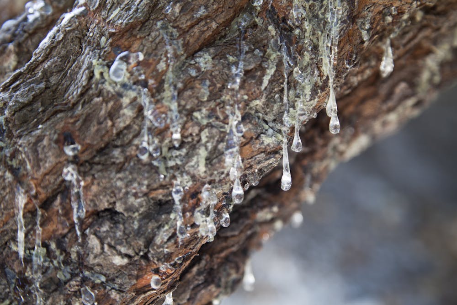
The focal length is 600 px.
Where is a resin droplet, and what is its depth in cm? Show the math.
Position in the image: (285, 168)
Edges: (284, 132), (286, 190)
Apparent size = √((286 - 284)² + (190 - 132)²) = 58 px
Actual size ≈ 2.9 cm
Distance from the camera = focal length · actual size / apparent size = 600 · 2.9 / 58 = 30.0 cm
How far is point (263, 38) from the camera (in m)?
0.282
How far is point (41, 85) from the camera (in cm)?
28.6
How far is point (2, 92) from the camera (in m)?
0.290
